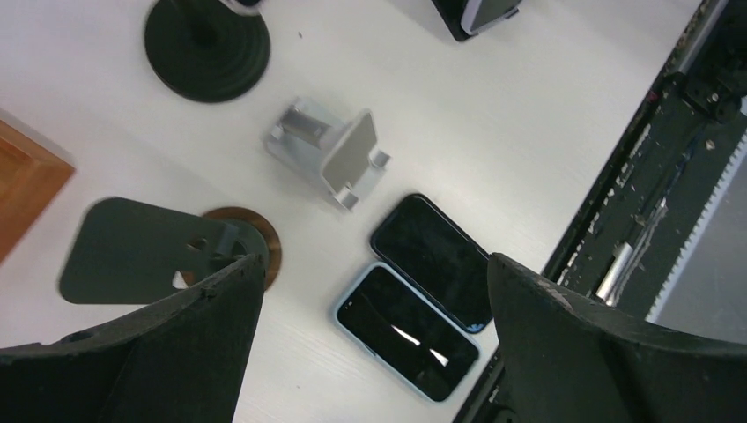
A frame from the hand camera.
To close the horizontal gap between the black phone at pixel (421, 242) and the gripper by moving only the black phone, should it be shifted right or left?
A: left B: right
=> A: left
Suppose a grasp at the current spot misses the black phone. Seen from the camera, which side of the empty grasp is the black phone on, right or left?
A: left B: right
=> B: right
